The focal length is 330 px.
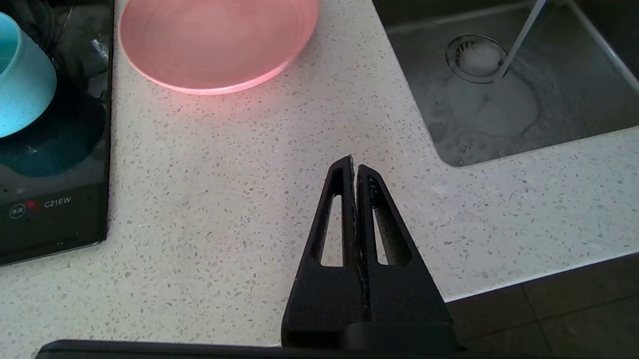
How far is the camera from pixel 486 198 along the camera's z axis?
0.879 ft

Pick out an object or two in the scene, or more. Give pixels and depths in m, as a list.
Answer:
- shallow matte pink plate (214, 40): 0.346 m

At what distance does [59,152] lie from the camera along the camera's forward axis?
29.8 cm

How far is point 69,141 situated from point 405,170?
31.2 centimetres

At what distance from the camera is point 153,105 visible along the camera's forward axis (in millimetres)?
311

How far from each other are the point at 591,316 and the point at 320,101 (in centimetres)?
106.5

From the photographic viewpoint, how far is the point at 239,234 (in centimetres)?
26.3

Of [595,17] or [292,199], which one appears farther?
[595,17]

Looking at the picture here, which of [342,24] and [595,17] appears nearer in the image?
[342,24]

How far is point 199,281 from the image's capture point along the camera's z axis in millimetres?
250

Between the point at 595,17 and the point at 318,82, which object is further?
the point at 595,17

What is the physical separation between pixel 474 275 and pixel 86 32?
45.9 centimetres

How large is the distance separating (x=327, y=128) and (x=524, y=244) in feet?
0.615

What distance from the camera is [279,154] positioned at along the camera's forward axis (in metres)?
0.287

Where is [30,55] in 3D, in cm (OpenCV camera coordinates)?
(-26.3, -11.7, 29.1)

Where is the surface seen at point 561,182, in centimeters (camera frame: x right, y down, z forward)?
(20.3, -0.1, 27.1)

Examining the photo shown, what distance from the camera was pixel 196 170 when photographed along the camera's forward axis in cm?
28.4

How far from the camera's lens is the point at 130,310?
24.3 centimetres
